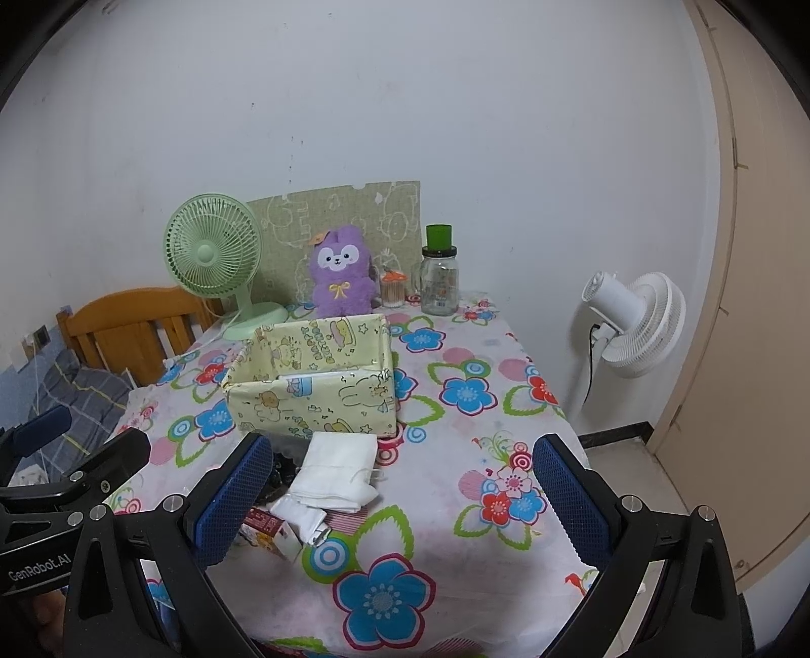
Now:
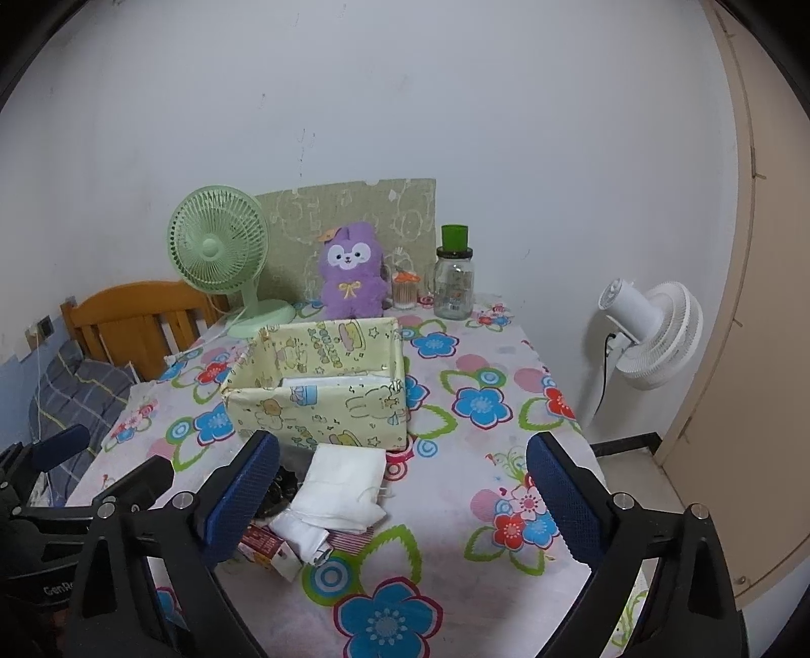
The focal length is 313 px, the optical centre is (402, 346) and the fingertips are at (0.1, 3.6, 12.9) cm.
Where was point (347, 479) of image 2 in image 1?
[342, 462]
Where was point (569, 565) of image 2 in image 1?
[555, 541]
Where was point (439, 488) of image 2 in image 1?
[428, 471]
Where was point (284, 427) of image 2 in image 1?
[282, 418]
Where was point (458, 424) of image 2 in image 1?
[445, 412]
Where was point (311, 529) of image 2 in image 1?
[309, 511]
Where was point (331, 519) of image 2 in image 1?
[328, 499]
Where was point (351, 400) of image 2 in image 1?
[343, 389]
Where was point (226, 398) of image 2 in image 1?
[227, 392]
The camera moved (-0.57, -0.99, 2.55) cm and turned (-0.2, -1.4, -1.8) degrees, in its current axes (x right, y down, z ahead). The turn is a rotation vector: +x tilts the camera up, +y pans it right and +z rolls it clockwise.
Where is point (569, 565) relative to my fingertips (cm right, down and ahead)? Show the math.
Same point in image 1: (555, 541)
Lens distortion: too large to triangulate
Depth ≈ 19.8 cm
Right of the camera ≈ 14.9 cm
Down from the camera ≈ 19.6 cm
From the fingertips = (right, down, depth) - fingertips = (14.9, 19.6, 19.8) - (0.1, 3.6, 12.9) = (14.8, 16.0, 6.9) cm
Would closing now pinch that exact spot? no
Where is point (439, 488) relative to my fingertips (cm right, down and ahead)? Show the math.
Same point in image 1: (428, 471)
Lens distortion: too large to triangulate
Depth ≈ 29.5 cm
Right of the camera ≈ 3.7 cm
Down from the camera ≈ 14.5 cm
From the fingertips = (right, down, depth) - fingertips = (3.7, 14.5, 29.5) - (0.1, 3.6, 12.9) = (3.6, 10.9, 16.6) cm
Would closing now pinch that exact spot? no
